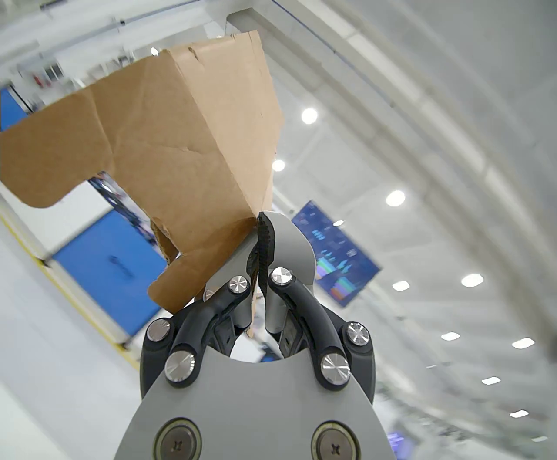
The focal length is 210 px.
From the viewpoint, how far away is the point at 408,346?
438.2cm

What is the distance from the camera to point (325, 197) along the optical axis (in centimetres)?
436.6

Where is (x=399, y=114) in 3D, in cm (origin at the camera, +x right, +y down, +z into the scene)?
(218.2, -176.8, 320.8)

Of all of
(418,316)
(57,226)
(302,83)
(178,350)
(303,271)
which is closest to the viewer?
(178,350)

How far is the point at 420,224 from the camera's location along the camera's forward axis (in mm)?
3705

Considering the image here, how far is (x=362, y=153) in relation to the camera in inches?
140.80

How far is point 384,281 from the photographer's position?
14.908ft

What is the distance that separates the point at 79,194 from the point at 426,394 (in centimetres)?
777.4

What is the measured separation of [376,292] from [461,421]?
3557 millimetres

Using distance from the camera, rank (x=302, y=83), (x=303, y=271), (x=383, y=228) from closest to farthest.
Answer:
(x=303, y=271)
(x=302, y=83)
(x=383, y=228)

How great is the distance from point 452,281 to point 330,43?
485.1cm

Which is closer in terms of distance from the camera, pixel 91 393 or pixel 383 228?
pixel 91 393

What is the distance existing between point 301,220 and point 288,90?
7.881 ft

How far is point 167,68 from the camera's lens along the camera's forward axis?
74mm

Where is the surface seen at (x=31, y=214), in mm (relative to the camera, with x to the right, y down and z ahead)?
(-2928, -108, 2502)

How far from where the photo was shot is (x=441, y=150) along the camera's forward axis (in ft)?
10.27

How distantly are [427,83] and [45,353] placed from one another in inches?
215.80

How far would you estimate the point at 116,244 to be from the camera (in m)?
2.66

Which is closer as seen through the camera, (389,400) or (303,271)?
(303,271)

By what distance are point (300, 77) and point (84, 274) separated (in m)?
4.40

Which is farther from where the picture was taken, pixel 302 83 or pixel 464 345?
pixel 464 345

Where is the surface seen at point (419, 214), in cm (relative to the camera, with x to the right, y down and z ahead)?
(282.2, -15.9, 363.8)

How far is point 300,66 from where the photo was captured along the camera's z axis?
3.54 m
